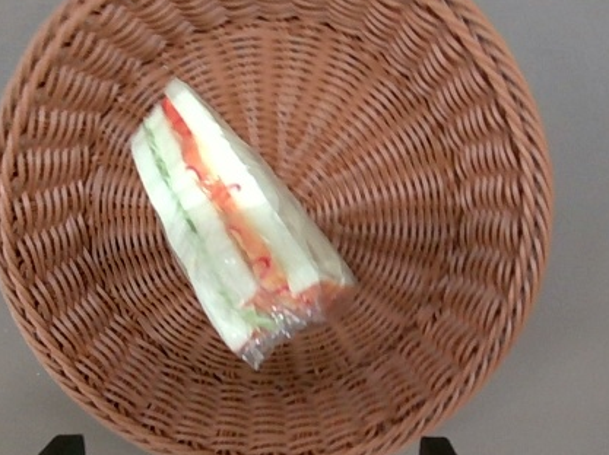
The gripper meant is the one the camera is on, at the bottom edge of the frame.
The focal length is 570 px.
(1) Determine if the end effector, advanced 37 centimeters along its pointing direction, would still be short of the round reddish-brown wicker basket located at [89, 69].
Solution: nope
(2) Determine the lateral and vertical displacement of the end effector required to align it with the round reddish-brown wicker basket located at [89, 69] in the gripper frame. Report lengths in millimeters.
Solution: left: 95 millimeters, up: 130 millimeters
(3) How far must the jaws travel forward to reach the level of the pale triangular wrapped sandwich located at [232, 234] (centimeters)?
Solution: around 8.5 centimeters
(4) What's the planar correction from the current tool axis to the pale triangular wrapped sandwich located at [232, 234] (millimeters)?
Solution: left: 15 millimeters, up: 52 millimeters
